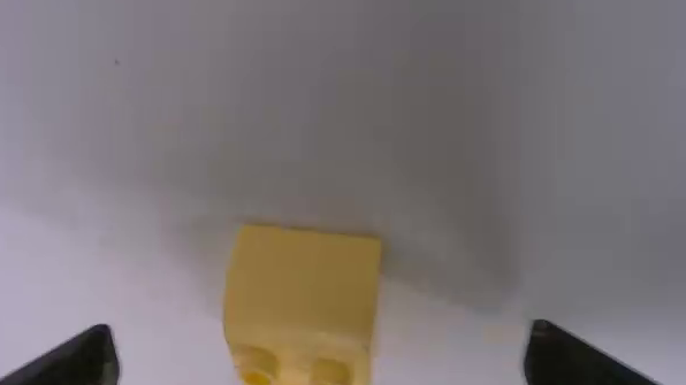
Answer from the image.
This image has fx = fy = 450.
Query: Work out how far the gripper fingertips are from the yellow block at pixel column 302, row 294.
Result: Around 1.4 cm, I'd say.
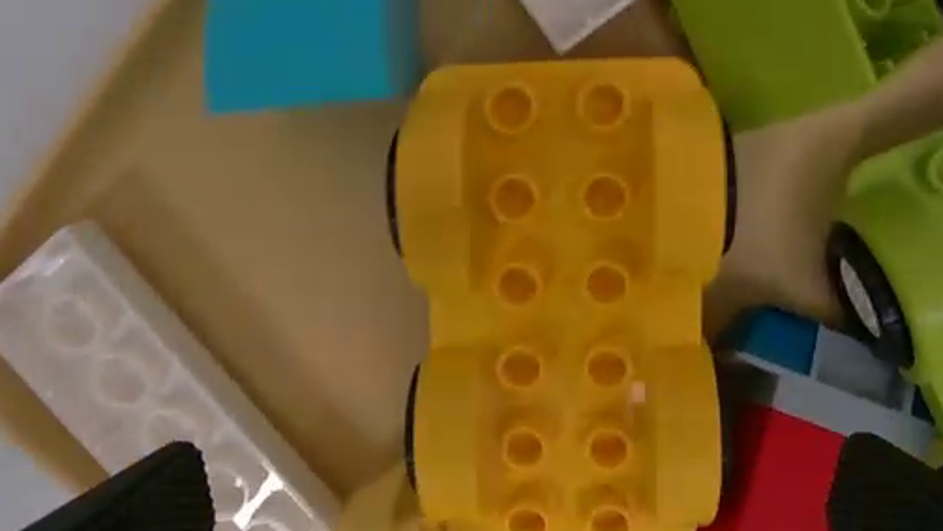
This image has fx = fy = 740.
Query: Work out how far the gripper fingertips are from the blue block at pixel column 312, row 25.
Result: Around 8.6 cm, I'd say.
